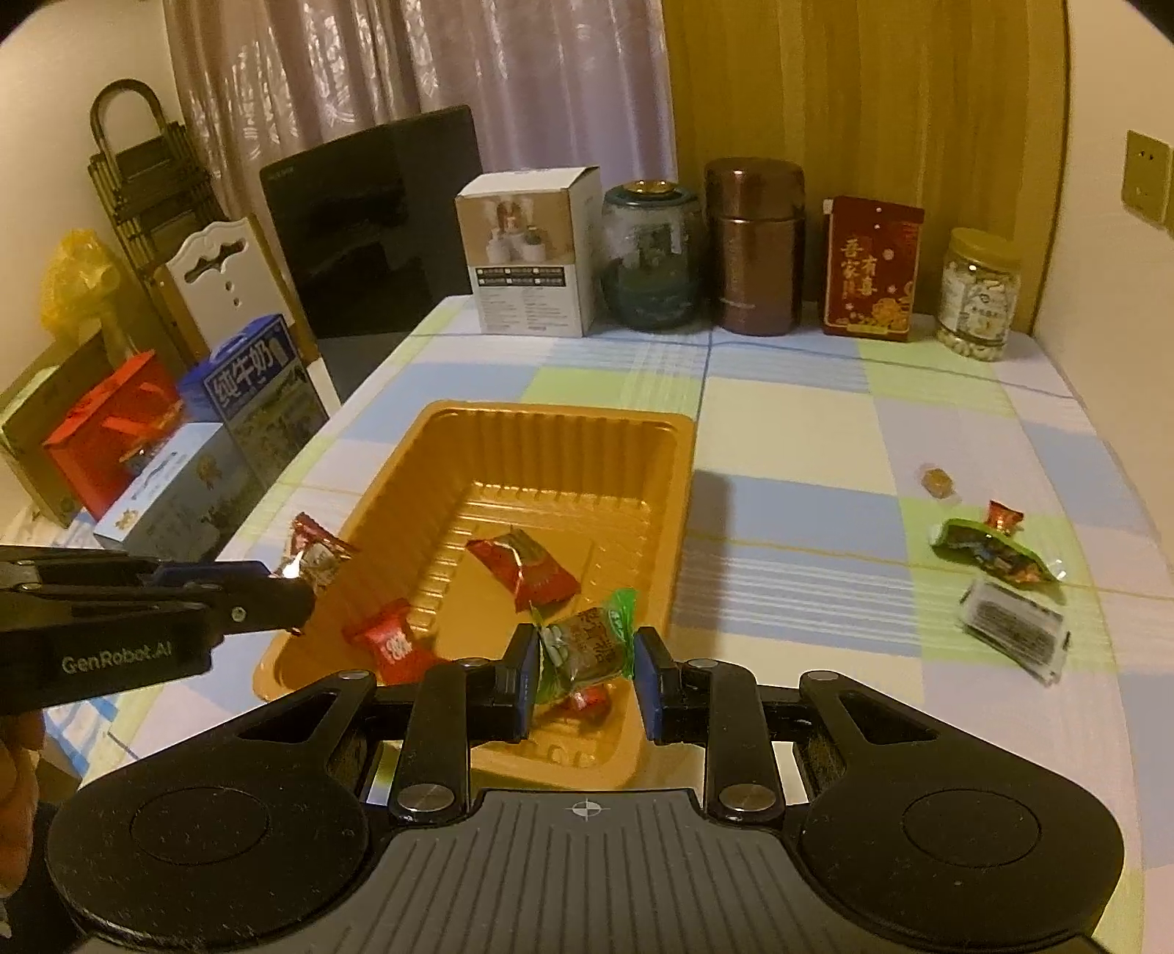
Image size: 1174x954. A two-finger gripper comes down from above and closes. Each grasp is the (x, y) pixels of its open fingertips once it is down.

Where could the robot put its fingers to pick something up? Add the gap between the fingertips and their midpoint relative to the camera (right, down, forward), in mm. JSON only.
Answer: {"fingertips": [[488, 597], [557, 552]], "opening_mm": 57, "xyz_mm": [-40, 44, 365]}

